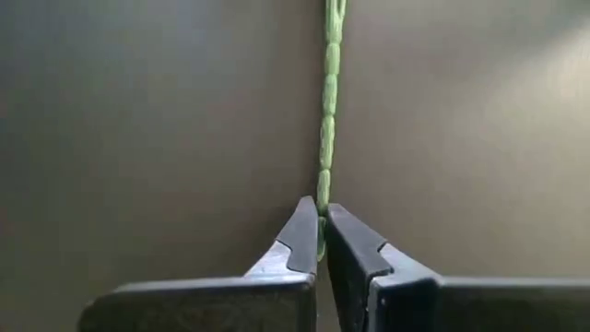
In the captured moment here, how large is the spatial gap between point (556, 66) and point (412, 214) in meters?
0.089

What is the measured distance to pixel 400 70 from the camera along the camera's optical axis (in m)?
0.115

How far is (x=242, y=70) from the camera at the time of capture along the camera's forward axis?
4.24 inches

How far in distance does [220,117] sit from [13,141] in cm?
6.6

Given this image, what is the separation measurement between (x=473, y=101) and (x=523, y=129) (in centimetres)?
2.3

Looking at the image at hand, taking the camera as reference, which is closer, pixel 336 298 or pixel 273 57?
pixel 336 298

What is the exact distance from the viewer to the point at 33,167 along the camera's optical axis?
0.315 ft

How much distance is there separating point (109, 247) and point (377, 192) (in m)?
0.092

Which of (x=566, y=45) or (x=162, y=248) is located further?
(x=566, y=45)

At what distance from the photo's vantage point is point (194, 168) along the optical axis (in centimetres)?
10.2

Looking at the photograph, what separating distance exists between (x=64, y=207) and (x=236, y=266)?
0.059 m

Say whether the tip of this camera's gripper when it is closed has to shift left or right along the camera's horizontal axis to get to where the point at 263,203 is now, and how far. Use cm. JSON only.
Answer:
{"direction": "left", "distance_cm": 2.3}

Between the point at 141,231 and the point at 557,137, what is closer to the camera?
the point at 141,231

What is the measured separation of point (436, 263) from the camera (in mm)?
108

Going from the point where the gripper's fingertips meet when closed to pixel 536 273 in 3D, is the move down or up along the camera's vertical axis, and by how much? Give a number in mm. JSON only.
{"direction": "down", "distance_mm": 22}

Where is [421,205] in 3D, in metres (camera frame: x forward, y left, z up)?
(0.110, -0.044, -0.014)

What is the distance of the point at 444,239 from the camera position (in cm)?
11.0

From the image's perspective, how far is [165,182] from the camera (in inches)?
3.95

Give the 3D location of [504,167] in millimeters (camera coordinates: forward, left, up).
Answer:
(116, -79, 0)

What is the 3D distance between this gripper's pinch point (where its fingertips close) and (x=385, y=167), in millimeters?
28

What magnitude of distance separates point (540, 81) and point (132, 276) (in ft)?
0.557

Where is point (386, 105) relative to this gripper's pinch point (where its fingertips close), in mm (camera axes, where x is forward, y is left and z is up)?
(3, -22, 41)

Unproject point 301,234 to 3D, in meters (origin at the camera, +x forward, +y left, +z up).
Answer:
(0.079, 0.000, -0.018)

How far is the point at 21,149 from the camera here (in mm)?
96

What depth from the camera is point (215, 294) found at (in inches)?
1.40
